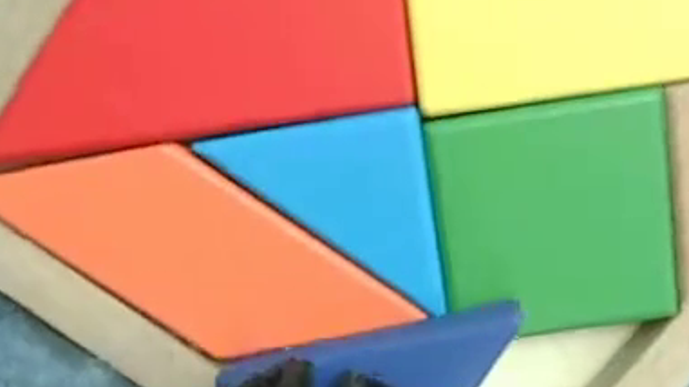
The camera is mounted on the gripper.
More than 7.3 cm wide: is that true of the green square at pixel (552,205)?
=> No
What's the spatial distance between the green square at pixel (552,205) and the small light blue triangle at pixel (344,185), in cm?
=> 3 cm
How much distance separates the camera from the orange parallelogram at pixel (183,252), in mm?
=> 127 mm
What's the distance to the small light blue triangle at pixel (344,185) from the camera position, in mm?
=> 122 mm
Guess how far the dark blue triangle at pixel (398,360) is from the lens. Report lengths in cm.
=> 13 cm
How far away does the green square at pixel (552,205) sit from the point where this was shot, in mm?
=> 122 mm
